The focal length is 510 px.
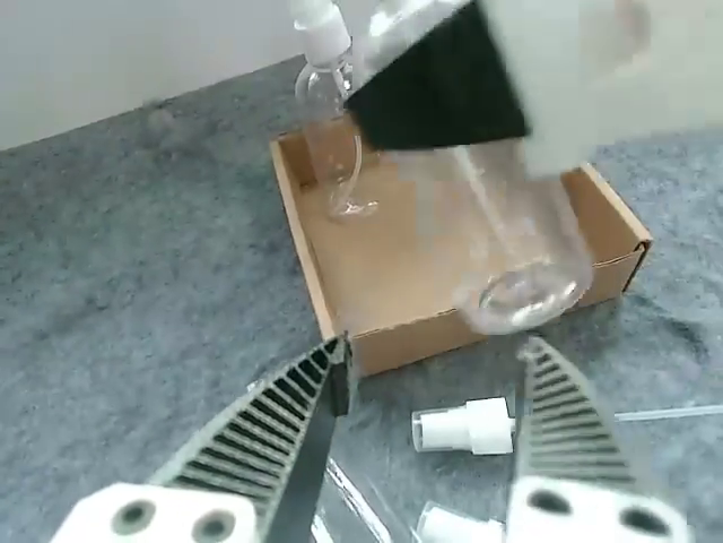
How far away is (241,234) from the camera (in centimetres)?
32.2

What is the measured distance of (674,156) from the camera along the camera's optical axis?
308 millimetres

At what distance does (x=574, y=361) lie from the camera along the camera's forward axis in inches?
9.47

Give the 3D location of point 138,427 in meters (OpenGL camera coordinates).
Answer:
(-0.110, -0.077, -0.253)

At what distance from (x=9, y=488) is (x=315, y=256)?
0.623 feet

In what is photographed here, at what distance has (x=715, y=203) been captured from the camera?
283mm

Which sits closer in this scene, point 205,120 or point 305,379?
point 305,379

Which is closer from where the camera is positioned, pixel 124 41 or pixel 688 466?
pixel 688 466

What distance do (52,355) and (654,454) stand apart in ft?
1.000

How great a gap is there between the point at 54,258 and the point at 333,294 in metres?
0.193

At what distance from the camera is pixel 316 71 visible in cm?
24.3

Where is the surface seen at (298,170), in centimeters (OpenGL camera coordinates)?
(-4.0, 6.5, -32.9)

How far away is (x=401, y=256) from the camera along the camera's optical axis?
29.2 cm

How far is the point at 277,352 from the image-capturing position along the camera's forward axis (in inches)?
10.50

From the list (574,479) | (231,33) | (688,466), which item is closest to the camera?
(574,479)

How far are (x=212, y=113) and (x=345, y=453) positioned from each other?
0.295 metres

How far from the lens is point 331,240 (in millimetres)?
307

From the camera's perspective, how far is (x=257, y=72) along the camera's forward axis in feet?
1.433

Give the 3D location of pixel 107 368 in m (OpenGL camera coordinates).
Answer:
(-0.136, -0.052, -0.276)

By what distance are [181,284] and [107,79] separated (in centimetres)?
21.5

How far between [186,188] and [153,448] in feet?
0.601

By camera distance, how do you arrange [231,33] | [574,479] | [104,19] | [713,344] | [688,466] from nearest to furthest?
[574,479]
[688,466]
[713,344]
[104,19]
[231,33]
